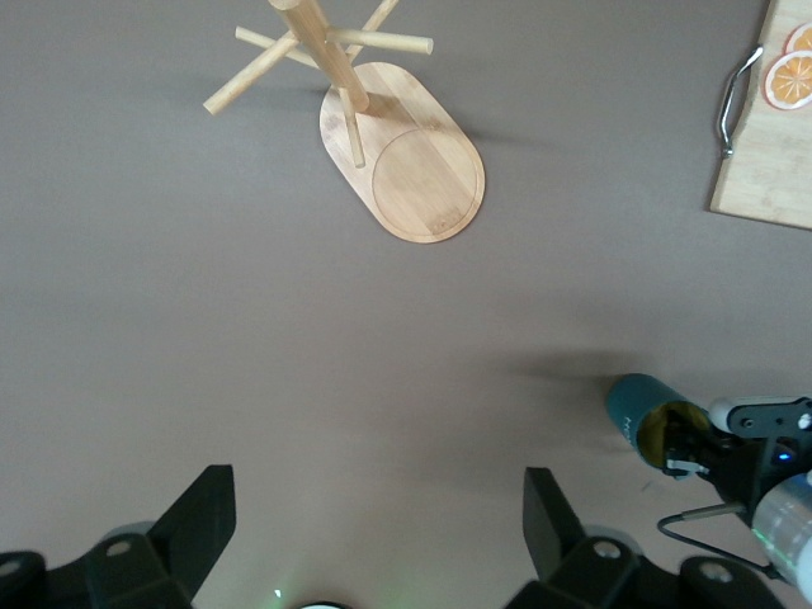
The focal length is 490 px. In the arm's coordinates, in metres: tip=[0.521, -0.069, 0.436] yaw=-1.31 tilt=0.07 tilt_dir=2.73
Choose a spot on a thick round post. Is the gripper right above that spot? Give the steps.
Thick round post: at (302, 24)
Where the gripper would land: (418, 307)
Error right in the image ~ -0.062 m
Error up in the image ~ 0.221 m
Image right, in the arm's axes = (cos(yaw), sin(yaw)) = (cos(-1.31), sin(-1.31)) = (0.258, -0.966)
Image up, in the arm's axes = (-sin(yaw), cos(yaw)) = (0.966, 0.258)
Move = error right * image right + error up * image up = -0.062 * (0.258, -0.966) + 0.221 * (0.966, 0.258) = (0.197, 0.117) m
Target = tip + move = (0.521, -0.069) + (0.197, 0.117) = (0.718, 0.048) m
Length of the move = sqrt(0.197**2 + 0.117**2) = 0.229 m
Lined up (within 0.02 m)? 0.229 >= 0.02, so no
